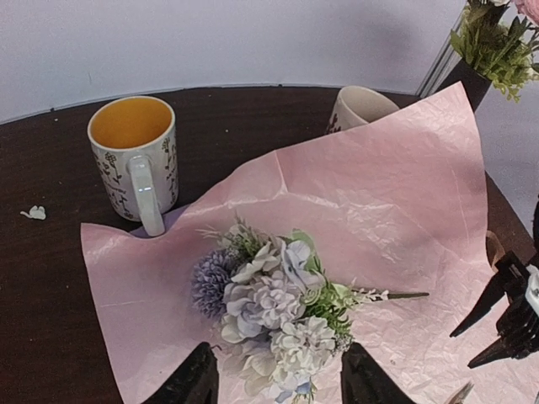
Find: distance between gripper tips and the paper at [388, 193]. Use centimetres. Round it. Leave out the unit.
31
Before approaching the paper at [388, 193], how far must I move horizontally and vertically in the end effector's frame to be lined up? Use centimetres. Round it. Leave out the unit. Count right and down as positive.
14, 4
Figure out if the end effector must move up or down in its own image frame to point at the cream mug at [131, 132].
up
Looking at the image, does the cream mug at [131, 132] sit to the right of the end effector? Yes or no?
no
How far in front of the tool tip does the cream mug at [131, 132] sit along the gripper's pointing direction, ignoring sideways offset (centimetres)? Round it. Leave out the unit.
23
